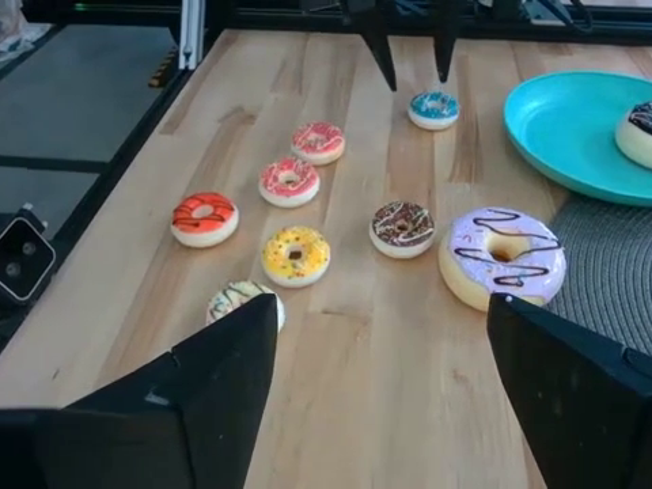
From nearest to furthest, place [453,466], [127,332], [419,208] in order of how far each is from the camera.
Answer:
[453,466] → [127,332] → [419,208]

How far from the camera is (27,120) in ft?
6.619

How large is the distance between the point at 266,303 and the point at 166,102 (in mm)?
439

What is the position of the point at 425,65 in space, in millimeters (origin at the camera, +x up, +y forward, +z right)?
(209, 510, 117)

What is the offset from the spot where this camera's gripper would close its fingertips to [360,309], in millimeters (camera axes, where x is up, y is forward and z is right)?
(-25, 188, 7)

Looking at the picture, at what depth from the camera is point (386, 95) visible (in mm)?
470

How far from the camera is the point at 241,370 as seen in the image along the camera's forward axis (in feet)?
0.262

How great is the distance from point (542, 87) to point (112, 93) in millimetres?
2178

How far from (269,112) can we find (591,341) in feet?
1.395

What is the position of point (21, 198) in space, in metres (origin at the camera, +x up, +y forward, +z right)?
(0.166, 1.669, -1.111)

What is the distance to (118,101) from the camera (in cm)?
209.2

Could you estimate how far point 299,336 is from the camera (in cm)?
28.6

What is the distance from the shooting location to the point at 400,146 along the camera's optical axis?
1.350ft

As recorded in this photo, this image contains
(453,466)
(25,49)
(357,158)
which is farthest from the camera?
(25,49)

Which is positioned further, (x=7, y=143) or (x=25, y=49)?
(x=25, y=49)

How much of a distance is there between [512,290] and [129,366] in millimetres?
240

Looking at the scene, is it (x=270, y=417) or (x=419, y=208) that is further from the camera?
(x=419, y=208)

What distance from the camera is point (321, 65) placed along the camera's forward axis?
0.518 m

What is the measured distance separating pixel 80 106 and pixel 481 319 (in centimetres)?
227.4

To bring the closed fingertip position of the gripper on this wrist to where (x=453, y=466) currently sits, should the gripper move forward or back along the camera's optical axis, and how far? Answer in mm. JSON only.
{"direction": "forward", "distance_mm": 121}

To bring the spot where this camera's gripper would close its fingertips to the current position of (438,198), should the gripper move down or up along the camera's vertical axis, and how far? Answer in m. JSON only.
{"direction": "up", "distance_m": 0.056}

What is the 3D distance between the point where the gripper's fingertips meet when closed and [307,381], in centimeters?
17.1

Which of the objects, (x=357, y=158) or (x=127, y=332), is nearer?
(x=127, y=332)

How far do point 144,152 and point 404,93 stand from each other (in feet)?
0.884

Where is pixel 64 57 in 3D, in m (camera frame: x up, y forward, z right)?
(0.996, 2.417, -1.390)

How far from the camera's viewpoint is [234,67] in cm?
52.2

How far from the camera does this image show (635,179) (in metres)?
0.360
